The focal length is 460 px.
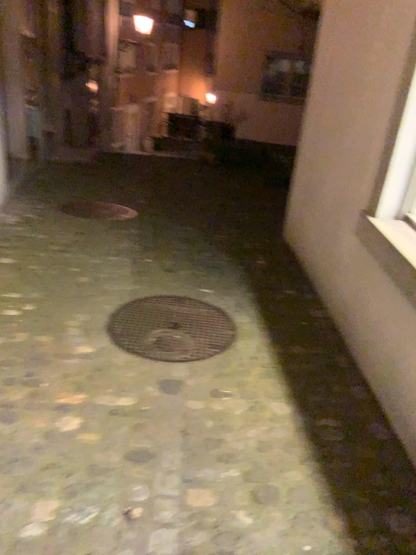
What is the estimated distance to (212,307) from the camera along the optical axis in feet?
9.07

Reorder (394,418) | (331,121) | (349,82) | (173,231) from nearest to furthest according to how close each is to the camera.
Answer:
(394,418), (349,82), (331,121), (173,231)

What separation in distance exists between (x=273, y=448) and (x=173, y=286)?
4.82 ft

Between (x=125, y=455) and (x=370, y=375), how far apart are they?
42.2 inches

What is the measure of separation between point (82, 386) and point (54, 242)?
69.6 inches

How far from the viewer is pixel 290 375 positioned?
2184 mm

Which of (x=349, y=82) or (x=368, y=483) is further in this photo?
(x=349, y=82)

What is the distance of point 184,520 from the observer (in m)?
1.40

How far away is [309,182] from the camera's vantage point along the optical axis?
3076 millimetres

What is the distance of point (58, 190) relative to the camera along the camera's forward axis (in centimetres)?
494

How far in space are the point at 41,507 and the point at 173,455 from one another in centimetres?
46

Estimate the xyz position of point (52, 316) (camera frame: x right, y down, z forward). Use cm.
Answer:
(-83, 24, 246)

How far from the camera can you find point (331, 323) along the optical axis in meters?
2.55

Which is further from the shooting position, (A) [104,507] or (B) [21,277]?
(B) [21,277]

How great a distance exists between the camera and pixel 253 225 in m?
4.58

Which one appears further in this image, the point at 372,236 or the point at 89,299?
the point at 89,299

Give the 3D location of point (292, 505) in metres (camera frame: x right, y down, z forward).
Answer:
(0.28, 0.76, 1.49)

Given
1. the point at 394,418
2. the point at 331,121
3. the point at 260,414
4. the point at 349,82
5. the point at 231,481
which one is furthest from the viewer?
the point at 331,121

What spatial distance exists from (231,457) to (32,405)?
31.6 inches

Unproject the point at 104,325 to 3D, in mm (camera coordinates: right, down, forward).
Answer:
(-548, 285, 2441)

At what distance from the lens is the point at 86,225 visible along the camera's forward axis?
12.9ft

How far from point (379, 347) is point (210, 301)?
118 cm

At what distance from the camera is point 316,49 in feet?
10.4
